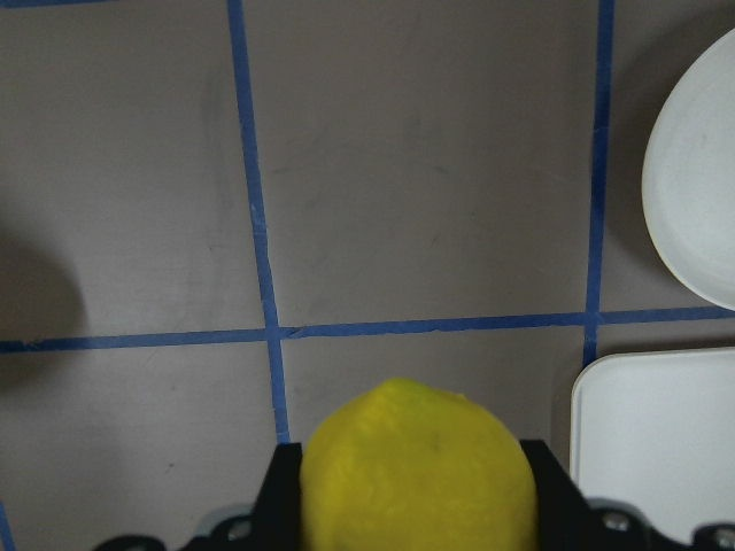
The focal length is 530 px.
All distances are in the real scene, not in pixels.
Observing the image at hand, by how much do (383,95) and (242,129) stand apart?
0.096m

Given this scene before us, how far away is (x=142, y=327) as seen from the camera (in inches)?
15.68

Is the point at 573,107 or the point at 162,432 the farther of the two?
the point at 162,432

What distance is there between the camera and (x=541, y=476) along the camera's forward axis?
0.133 m

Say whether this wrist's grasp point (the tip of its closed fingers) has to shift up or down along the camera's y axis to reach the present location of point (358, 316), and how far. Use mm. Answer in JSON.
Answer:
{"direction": "up", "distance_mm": 28}

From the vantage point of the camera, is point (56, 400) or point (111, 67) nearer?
point (111, 67)

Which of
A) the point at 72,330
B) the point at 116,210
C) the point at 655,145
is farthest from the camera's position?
the point at 72,330

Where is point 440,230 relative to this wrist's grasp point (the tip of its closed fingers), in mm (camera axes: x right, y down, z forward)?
(38, -90, 217)

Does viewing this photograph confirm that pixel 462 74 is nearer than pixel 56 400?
Yes

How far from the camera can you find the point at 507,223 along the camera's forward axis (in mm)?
375

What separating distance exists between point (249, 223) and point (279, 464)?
0.259m

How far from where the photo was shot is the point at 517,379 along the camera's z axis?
0.408 meters

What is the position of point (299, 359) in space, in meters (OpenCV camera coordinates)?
(-0.054, 0.064, 0.405)

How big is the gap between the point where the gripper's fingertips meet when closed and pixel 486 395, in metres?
0.266

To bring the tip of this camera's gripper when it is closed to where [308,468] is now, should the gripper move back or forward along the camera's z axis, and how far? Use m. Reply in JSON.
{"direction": "back", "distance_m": 0.025}

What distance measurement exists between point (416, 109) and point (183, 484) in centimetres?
34.5

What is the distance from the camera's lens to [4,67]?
349 mm

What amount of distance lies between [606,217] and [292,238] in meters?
0.221

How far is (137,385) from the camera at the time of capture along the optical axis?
1.349ft

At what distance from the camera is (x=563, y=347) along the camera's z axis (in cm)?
40.1

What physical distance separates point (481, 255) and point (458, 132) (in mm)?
87

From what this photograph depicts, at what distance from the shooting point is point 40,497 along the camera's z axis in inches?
17.32

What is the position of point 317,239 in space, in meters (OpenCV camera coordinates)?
(-0.037, -0.026, 0.379)

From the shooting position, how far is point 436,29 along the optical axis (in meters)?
0.341

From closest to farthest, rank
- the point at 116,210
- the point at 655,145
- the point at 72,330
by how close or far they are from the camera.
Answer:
1. the point at 655,145
2. the point at 116,210
3. the point at 72,330

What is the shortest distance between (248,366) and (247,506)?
127 millimetres

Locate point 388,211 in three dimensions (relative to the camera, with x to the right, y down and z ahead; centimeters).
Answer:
(1.3, -4.5, 37.3)
